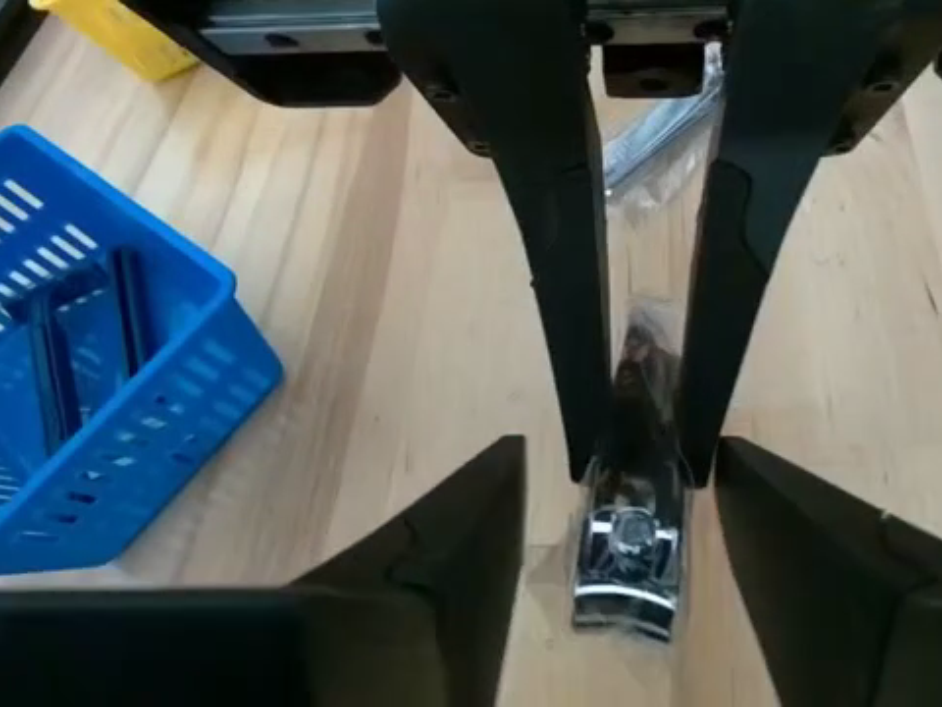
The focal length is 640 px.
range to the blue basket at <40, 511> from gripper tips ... 6.7 in
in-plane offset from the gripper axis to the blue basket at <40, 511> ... 6.1 in to the left and 1.7 in down
